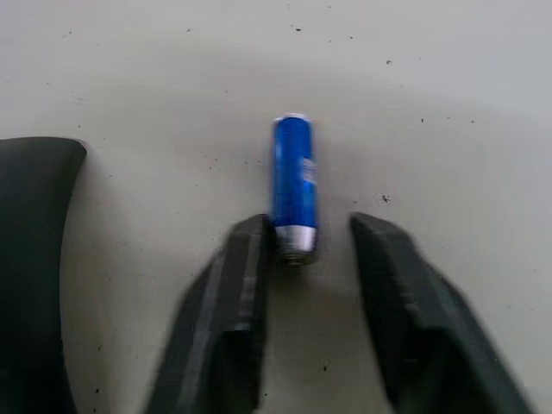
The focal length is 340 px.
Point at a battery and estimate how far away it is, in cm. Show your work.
Location: (293, 185)
Opposite edges: (292, 115), (294, 264)
Span in the image = √((294 - 292)² + (264 - 115)²) = 149 px
Physical span ≈ 4.8 cm
Distance = focal length · physical span / span in the image = 340 · 4.8 / 149 = 11.0 cm
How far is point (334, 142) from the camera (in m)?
0.12
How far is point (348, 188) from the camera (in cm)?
11.5
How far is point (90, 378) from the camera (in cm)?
8.5
